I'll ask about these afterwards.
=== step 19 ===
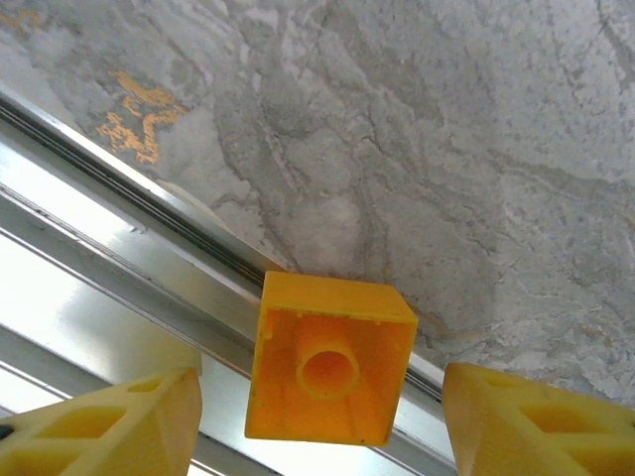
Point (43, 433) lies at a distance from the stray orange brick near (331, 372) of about 5.3 centimetres.
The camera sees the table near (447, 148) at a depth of 9.5 centimetres.
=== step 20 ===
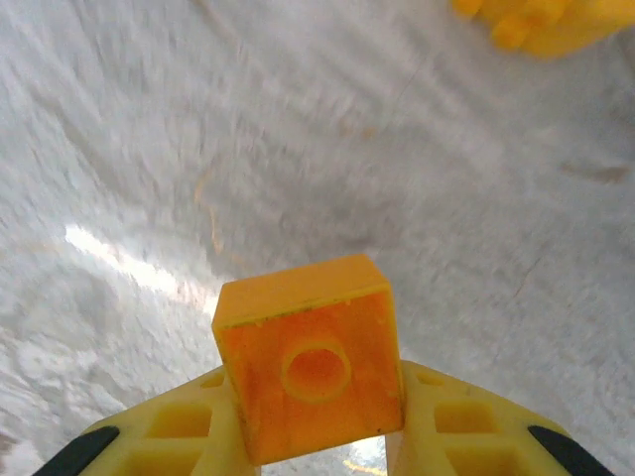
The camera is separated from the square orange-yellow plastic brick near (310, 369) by 7.3 centimetres.
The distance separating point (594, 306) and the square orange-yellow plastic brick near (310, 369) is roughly 11.7 centimetres.
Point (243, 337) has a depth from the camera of 7.0 centimetres.
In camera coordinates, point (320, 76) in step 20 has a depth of 12.0 centimetres.
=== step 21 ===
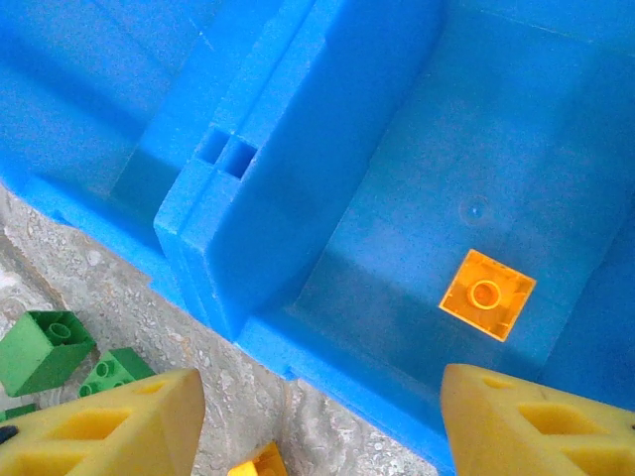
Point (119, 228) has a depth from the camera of 19.7 centimetres.
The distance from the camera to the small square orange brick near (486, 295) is 17.9 centimetres.
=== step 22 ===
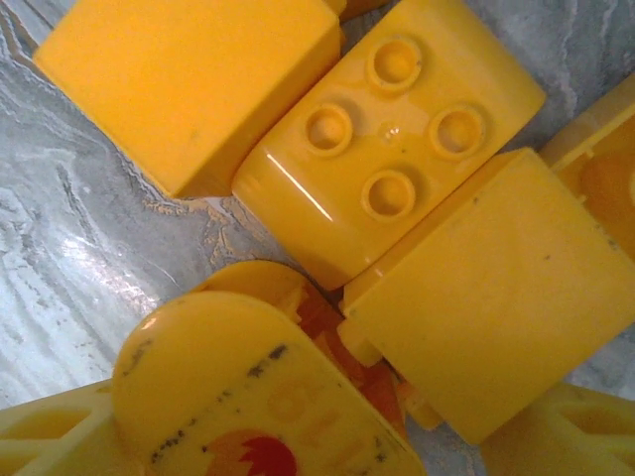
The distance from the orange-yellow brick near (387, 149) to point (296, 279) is 3.6 centimetres.
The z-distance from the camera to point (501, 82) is 6.9 centimetres.
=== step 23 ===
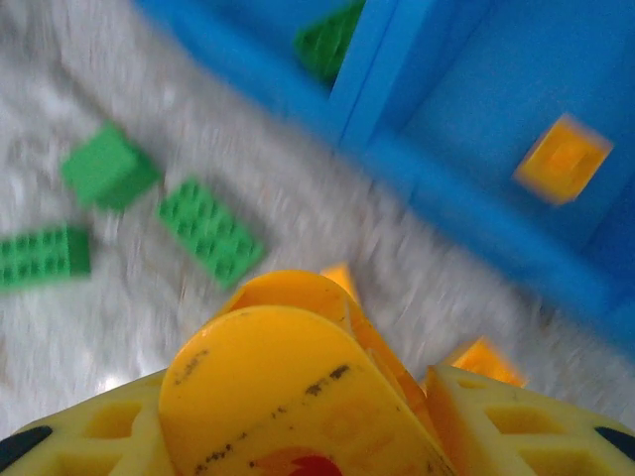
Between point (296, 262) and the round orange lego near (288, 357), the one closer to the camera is the round orange lego near (288, 357).
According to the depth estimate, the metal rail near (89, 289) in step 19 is 9.2 centimetres from the camera.
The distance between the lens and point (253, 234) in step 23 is 23.8 centimetres.
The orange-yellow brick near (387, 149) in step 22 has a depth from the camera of 6.9 centimetres.
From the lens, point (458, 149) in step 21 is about 21.3 centimetres away.
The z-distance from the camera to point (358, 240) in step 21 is 21.7 centimetres.
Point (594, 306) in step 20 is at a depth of 13.5 centimetres.
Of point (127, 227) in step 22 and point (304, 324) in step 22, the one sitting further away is point (127, 227) in step 22.
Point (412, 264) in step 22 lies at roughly 6.1 centimetres from the camera.
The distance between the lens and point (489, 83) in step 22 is 6.8 centimetres.
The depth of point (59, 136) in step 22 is 9.4 centimetres.
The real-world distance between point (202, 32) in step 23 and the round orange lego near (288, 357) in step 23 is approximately 19.6 centimetres.
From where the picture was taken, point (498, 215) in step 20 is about 12.9 centimetres away.
